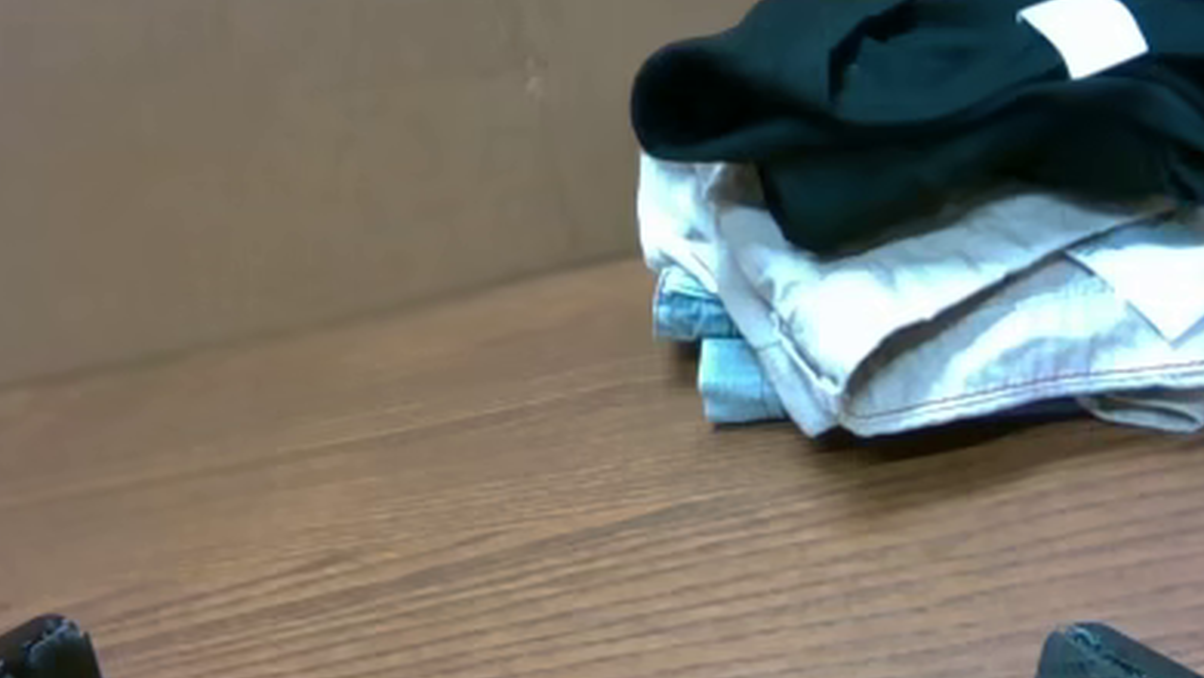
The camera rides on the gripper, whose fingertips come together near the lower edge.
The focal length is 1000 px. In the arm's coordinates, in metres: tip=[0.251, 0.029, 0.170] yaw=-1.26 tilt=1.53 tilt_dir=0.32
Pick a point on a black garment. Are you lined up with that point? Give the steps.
Black garment: at (897, 100)
Where the gripper would land, going straight down: below the picture
Gap right in the picture ≈ 0.104 m
Gap up in the picture ≈ 0.269 m
Picture right, in the arm's axes = (cos(yaw), sin(yaw)) = (cos(-1.26), sin(-1.26)) = (0.306, -0.952)
Picture up, in the arm's axes = (-sin(yaw), cos(yaw)) = (0.952, 0.306)
Move = gap right × picture right + gap up × picture up = 0.104 × (0.306, -0.952) + 0.269 × (0.952, 0.306) = (0.288, -0.017) m
Target = tip + move = (0.251, 0.029) + (0.288, -0.017) = (0.539, 0.012) m
Length of the move = √(0.288² + (-0.017)²) = 0.289 m
Lined up (within 0.02 m)? 0.289 ≥ 0.02, so no
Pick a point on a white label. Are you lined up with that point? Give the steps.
White label: at (1082, 20)
Where the gripper would land, going straight down: below the picture
Gap right in the picture ≈ 0.169 m
Gap up in the picture ≈ 0.272 m
Picture right, in the arm's axes = (cos(yaw), sin(yaw)) = (cos(-1.26), sin(-1.26)) = (0.306, -0.952)
Picture up, in the arm's axes = (-sin(yaw), cos(yaw)) = (0.952, 0.306)
Move = gap right × picture right + gap up × picture up = 0.169 × (0.306, -0.952) + 0.272 × (0.952, 0.306) = (0.311, -0.078) m
Target = tip + move = (0.251, 0.029) + (0.311, -0.078) = (0.562, -0.049) m
Length of the move = √(0.311² + (-0.078)²) = 0.321 m
Lined up (within 0.02 m)? 0.321 ≥ 0.02, so no
